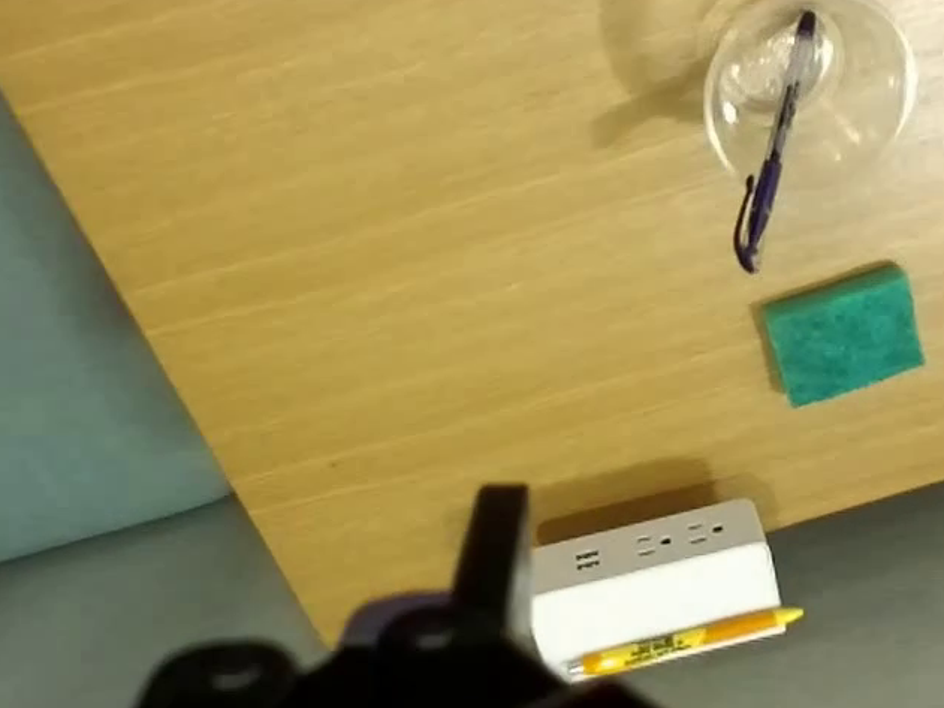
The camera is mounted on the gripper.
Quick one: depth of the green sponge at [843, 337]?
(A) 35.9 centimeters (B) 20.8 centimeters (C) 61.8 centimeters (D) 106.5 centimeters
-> C
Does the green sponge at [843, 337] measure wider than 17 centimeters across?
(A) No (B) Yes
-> A
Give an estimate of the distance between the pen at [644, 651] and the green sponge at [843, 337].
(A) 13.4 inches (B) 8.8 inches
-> B
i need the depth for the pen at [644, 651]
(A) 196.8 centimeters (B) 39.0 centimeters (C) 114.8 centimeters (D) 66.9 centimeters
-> D
